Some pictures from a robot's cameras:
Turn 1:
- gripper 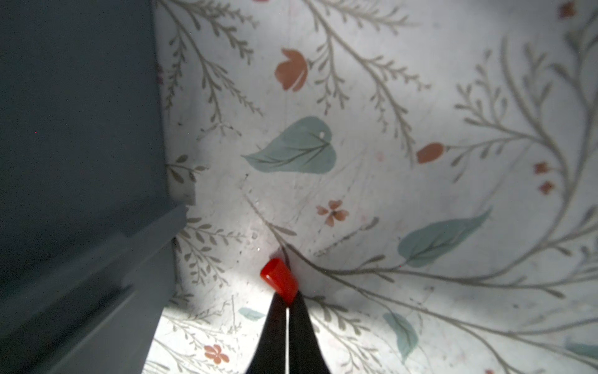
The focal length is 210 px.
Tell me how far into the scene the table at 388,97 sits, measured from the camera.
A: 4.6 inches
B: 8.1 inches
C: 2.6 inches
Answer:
C: 2.6 inches
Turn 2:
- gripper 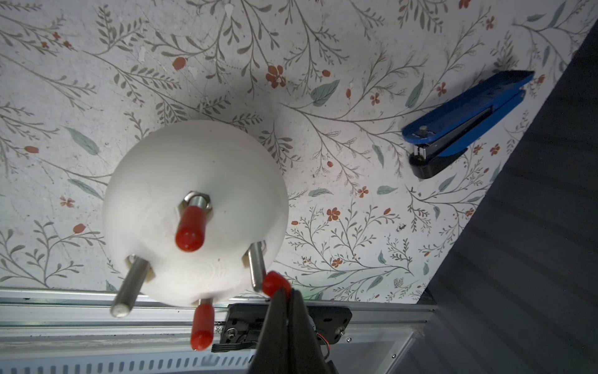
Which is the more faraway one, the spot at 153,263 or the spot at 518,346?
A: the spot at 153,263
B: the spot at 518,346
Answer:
B: the spot at 518,346
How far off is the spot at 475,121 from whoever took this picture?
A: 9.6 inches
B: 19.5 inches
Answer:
A: 9.6 inches
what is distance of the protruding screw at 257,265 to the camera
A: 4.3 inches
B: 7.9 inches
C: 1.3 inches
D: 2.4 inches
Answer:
A: 4.3 inches
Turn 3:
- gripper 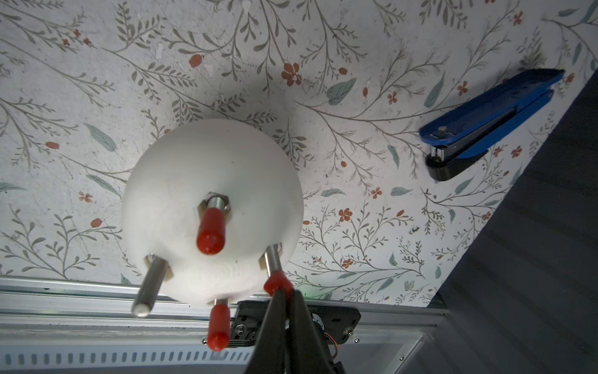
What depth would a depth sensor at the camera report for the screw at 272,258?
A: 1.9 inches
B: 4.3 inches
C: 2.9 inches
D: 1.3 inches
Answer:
B: 4.3 inches
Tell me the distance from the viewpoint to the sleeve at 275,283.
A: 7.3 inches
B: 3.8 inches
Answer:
B: 3.8 inches
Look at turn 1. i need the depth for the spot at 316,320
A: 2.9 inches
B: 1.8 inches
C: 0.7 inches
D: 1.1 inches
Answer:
A: 2.9 inches
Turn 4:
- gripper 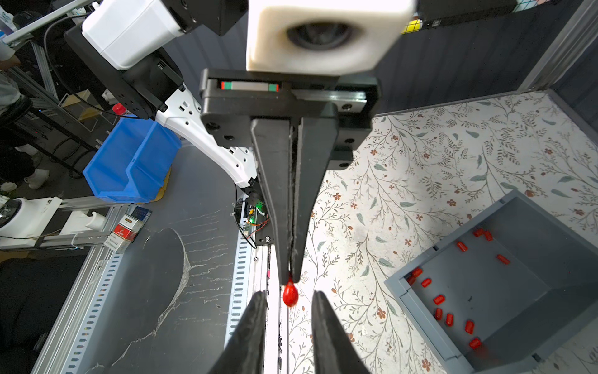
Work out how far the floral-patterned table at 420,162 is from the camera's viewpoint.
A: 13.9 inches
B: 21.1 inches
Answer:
B: 21.1 inches
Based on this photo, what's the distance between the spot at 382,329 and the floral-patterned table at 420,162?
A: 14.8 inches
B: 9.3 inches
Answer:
A: 14.8 inches
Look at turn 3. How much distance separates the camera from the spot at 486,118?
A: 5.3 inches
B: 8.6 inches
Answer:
B: 8.6 inches
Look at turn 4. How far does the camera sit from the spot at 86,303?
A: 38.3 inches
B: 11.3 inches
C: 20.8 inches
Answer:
C: 20.8 inches
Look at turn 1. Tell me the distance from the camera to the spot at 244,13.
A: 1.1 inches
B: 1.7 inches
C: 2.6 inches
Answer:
C: 2.6 inches
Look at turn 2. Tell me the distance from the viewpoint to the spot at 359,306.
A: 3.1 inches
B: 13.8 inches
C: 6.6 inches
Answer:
B: 13.8 inches
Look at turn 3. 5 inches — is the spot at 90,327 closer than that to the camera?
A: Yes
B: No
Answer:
B: No
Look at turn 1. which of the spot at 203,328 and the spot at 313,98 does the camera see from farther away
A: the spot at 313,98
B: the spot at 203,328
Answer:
B: the spot at 203,328
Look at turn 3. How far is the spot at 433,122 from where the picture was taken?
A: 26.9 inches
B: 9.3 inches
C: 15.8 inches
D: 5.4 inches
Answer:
B: 9.3 inches
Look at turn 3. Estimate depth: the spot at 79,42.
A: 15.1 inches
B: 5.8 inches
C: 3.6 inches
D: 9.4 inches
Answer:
B: 5.8 inches
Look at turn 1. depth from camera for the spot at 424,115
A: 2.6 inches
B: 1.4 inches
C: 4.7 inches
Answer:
A: 2.6 inches
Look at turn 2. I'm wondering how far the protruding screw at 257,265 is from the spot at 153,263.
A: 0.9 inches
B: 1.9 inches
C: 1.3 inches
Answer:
B: 1.9 inches
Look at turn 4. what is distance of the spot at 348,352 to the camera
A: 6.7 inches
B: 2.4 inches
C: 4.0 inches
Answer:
B: 2.4 inches
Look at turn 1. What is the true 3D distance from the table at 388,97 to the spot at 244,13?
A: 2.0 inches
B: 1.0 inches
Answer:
A: 2.0 inches
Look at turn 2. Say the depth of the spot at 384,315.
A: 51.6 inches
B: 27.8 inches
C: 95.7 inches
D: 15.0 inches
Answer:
D: 15.0 inches
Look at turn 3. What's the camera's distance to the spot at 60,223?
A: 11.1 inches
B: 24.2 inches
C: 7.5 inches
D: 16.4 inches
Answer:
C: 7.5 inches
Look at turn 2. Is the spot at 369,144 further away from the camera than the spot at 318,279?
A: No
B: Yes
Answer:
A: No
